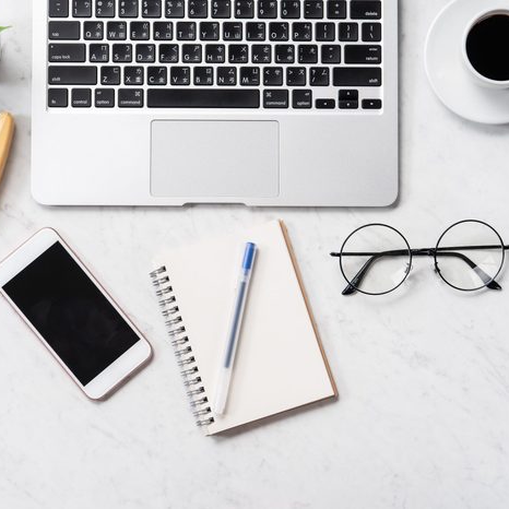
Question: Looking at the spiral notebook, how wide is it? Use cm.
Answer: 11.6

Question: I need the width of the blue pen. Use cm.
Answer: 0.9

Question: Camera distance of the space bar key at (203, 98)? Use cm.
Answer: 84.0

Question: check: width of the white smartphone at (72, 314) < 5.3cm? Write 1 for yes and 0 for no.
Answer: 0

